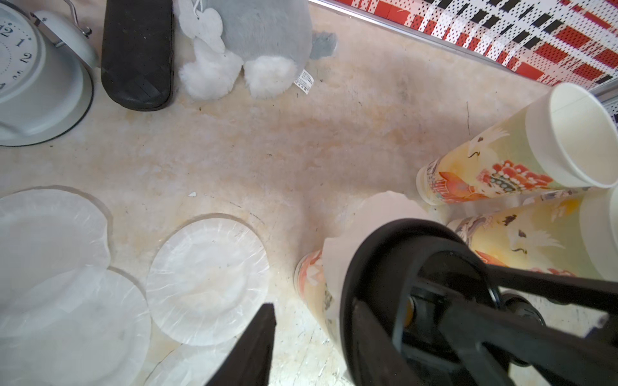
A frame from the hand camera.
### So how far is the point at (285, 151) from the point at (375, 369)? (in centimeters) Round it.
About 25 centimeters.

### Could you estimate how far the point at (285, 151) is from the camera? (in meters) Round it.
Close to 0.29 meters.

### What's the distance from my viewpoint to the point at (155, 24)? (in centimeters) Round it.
About 25 centimeters.

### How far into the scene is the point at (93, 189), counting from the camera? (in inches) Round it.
It's about 9 inches away.

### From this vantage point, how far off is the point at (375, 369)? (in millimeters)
Roughly 60 millimeters.

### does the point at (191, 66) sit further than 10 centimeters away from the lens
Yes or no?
yes

